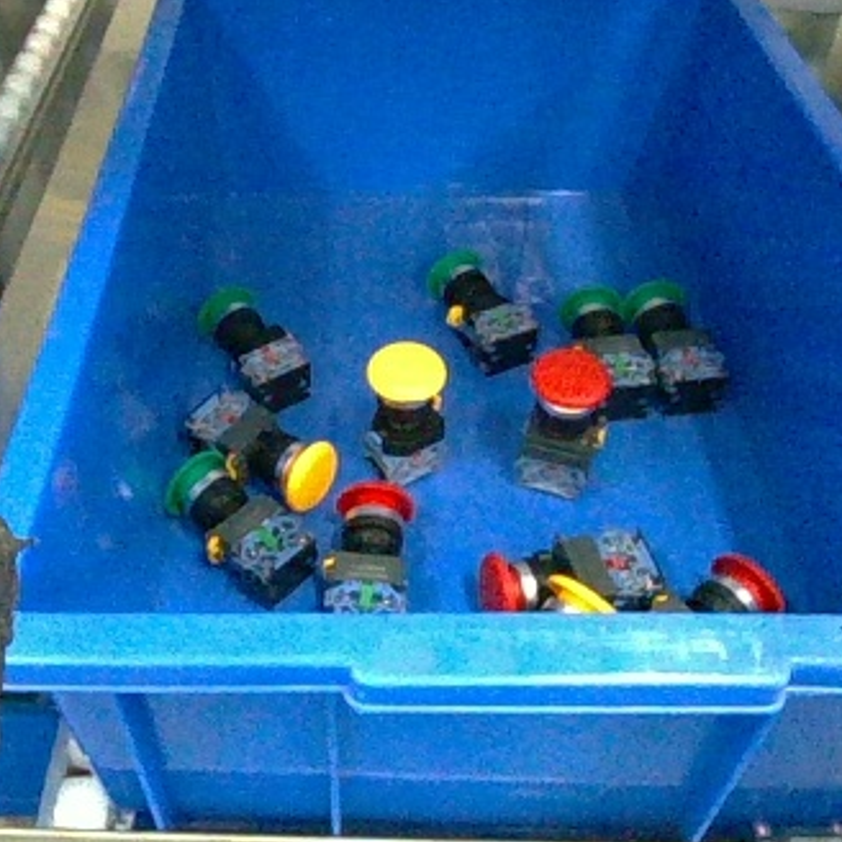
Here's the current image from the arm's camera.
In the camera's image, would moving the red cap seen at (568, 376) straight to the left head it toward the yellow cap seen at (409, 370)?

Yes.

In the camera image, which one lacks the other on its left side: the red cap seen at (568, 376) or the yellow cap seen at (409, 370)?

The yellow cap.

